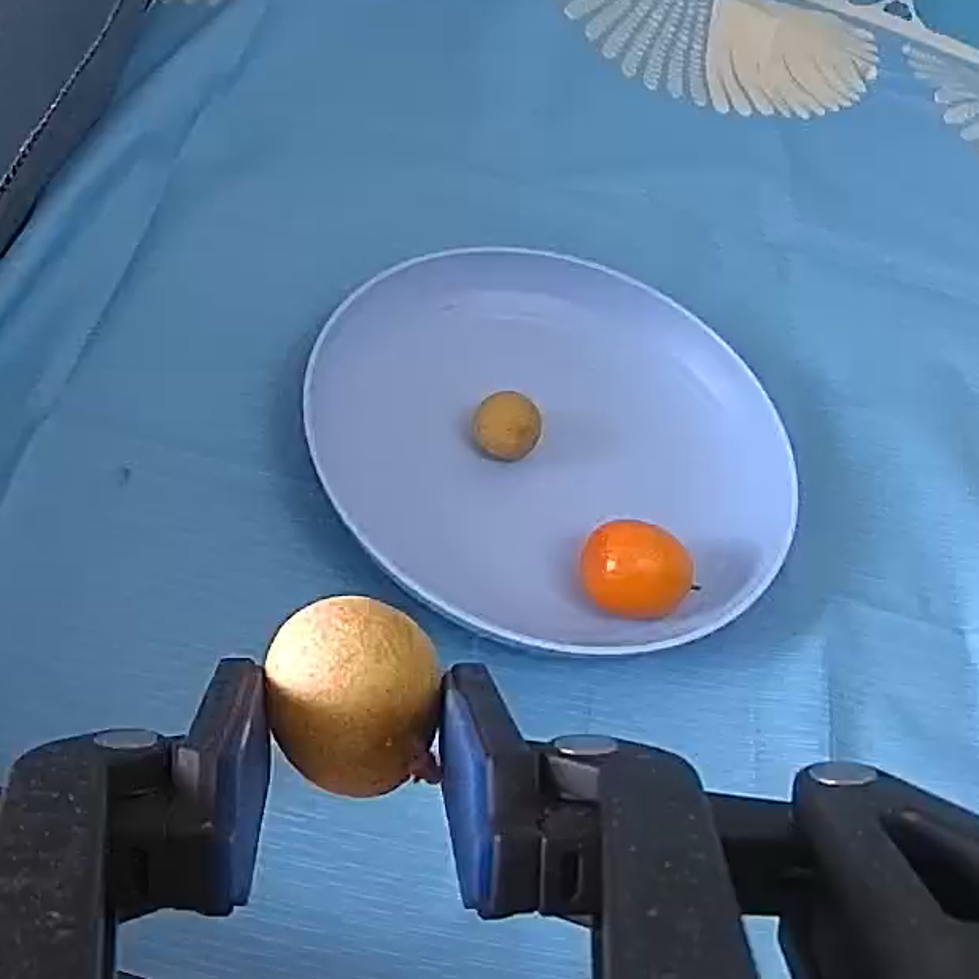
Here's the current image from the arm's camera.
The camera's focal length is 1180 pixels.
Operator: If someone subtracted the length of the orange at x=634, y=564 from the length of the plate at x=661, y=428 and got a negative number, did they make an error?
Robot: yes
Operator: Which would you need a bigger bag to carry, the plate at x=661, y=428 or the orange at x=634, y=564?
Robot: the plate
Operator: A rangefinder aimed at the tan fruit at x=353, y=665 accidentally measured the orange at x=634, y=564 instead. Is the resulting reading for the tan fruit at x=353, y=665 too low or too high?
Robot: too high
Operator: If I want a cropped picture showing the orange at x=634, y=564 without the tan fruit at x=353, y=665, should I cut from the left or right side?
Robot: left
